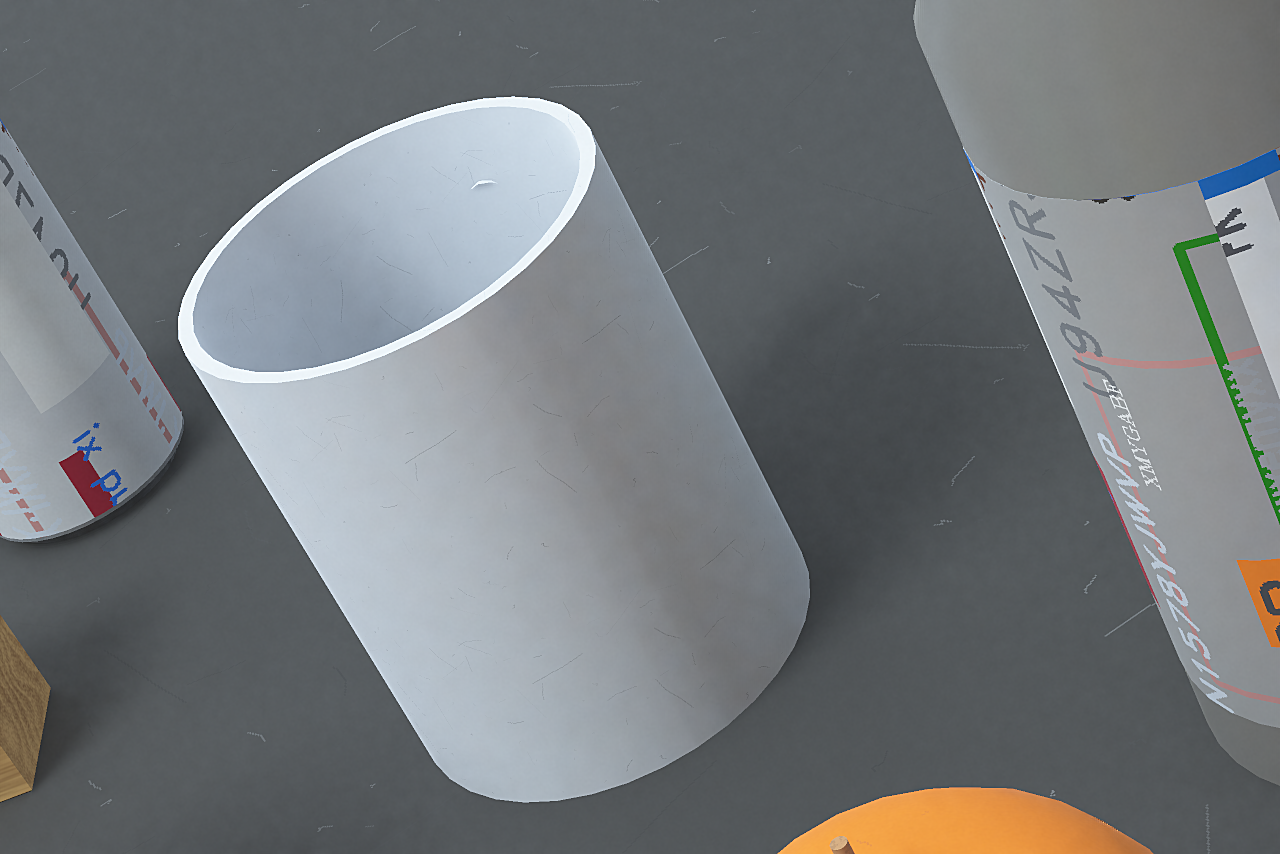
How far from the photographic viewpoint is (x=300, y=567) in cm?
68.5

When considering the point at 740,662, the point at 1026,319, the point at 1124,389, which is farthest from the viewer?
the point at 1026,319

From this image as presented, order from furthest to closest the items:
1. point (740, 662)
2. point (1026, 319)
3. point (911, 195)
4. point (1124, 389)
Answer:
1. point (911, 195)
2. point (1026, 319)
3. point (740, 662)
4. point (1124, 389)

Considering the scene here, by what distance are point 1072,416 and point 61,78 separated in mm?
448

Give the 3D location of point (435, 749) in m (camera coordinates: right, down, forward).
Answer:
(-0.039, 0.061, 0.597)

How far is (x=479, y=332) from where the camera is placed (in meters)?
0.529

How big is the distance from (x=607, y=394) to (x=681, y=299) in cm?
16.3

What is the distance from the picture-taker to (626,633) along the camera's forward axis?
564mm

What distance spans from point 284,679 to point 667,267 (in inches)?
5.44

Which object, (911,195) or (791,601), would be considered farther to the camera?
(911,195)

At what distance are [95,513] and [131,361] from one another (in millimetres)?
36

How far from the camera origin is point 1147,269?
1.459ft

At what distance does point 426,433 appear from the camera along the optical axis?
53.5cm

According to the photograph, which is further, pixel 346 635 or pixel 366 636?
pixel 346 635

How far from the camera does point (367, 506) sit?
1.795 ft

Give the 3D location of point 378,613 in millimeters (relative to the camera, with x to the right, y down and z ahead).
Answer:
(-47, 34, 568)

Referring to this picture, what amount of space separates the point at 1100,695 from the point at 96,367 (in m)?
0.275

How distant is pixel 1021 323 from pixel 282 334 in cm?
15.5

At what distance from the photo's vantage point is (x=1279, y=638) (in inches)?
19.06

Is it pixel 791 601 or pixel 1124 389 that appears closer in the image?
pixel 1124 389

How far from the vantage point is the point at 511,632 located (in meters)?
0.560

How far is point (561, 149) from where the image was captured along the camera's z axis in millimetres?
577

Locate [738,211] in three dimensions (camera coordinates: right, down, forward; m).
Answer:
(0.023, -0.050, 0.728)
